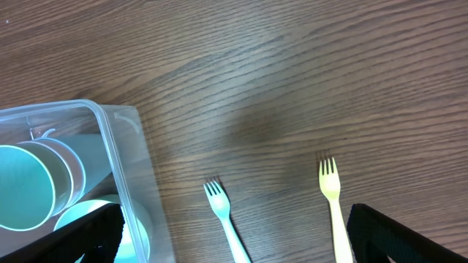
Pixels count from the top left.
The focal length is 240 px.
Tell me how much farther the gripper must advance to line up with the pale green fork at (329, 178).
The forward offset of the pale green fork at (329, 178) from the gripper's fingertips along the gripper's axis is 7.0 inches.
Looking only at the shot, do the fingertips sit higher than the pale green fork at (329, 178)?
No.
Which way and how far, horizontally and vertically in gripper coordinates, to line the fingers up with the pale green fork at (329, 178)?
To line the gripper up with the pale green fork at (329, 178) in its own frame, it should move 4.8 inches to the right and 4.3 inches down.
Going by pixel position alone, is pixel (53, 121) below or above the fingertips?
Pixel (53, 121) appears above the fingertips in the image.
